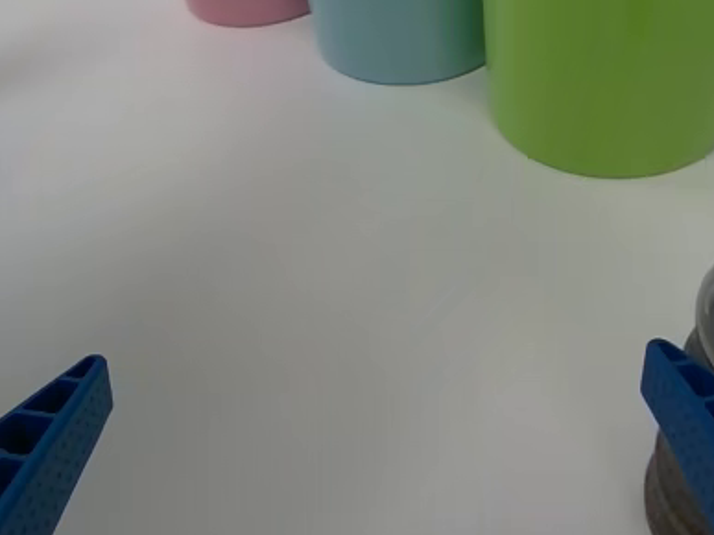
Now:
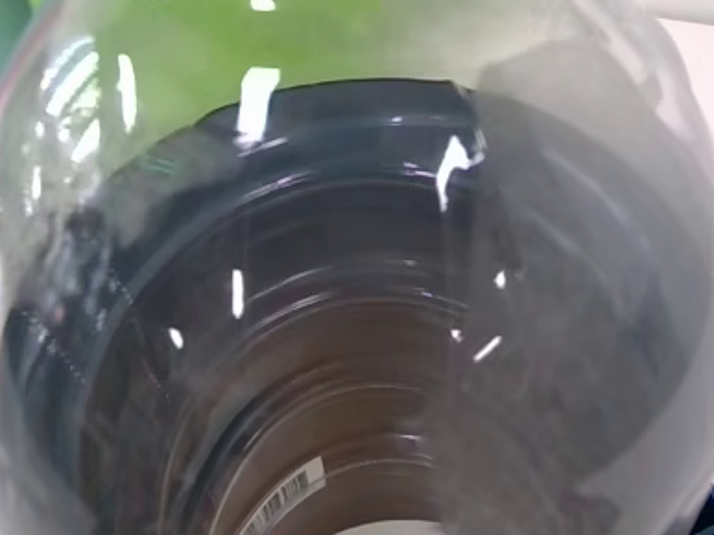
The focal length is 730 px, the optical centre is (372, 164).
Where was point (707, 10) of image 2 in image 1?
out of view
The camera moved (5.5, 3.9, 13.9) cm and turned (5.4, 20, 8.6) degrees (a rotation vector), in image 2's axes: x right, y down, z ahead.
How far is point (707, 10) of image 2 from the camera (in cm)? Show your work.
In image 1: out of view, so can't triangulate
Depth by eye ≈ 38.7 cm
